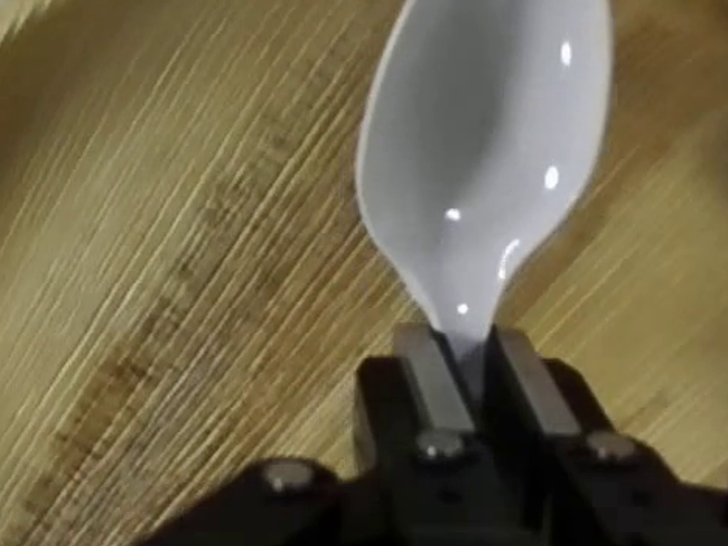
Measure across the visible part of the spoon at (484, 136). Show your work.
Actual size ≈ 3.6 cm
Opposite edges: (373, 84), (585, 183)
Apparent size = √((585 - 373)² + (183 - 84)²) = 234 px
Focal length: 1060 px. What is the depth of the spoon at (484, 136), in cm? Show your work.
Distance from the camera = focal length × actual size / apparent size = 1060 × 3.6 / 234 = 16.3 cm
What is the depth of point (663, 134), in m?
0.215
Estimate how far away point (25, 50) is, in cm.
20.9
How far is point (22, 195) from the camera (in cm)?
23.0
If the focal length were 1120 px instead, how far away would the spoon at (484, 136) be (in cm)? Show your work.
Distance from the camera = focal length × actual size / apparent size = 1120 × 3.6 / 234 = 17.2 cm
